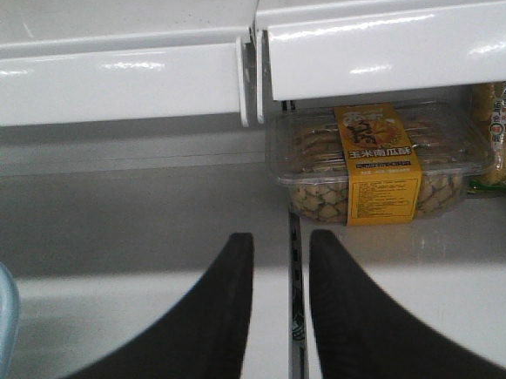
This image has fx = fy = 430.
### How far to the side of the end effector does the yellow label lie?
right 10.8 centimeters

### How much approach distance remains between the fingertips and the yellow label?
approximately 29.8 centimeters

